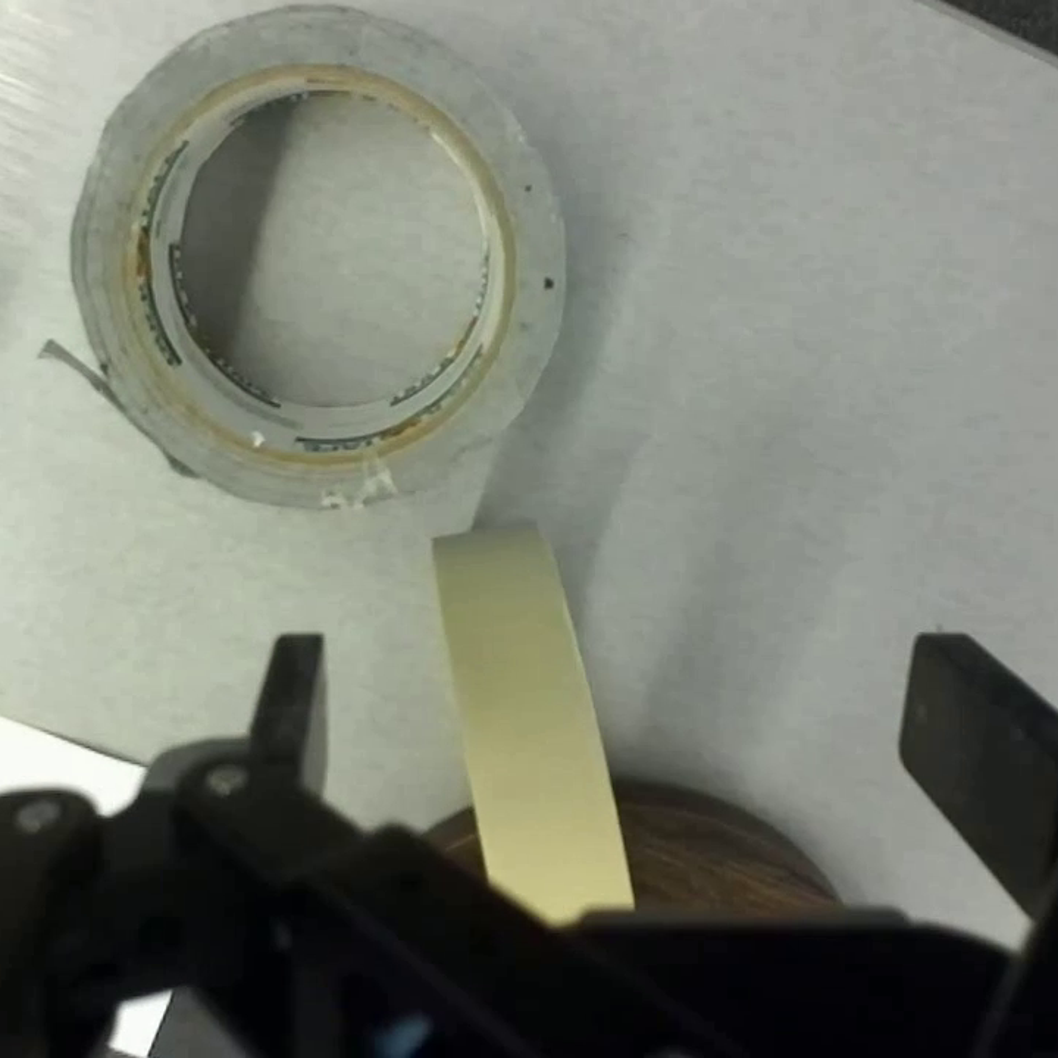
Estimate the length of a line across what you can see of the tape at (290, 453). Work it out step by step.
Physical size ≈ 9.6 cm
Opposite edges: (86, 323), (552, 190)
Size in pixels = sqrt((552 - 86)^2 + (323 - 190)^2) = 485 px
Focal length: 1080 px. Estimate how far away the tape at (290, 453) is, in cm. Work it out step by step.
Depth = focal length * physical size / size in pixels = 1080 * 9.6 / 485 = 21.4 cm
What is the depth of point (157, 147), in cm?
20.7
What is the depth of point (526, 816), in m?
0.167
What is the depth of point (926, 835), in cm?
30.9
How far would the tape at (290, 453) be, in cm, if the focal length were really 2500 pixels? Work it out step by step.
Depth = focal length * physical size / size in pixels = 2500 * 9.6 / 485 = 49.5 cm
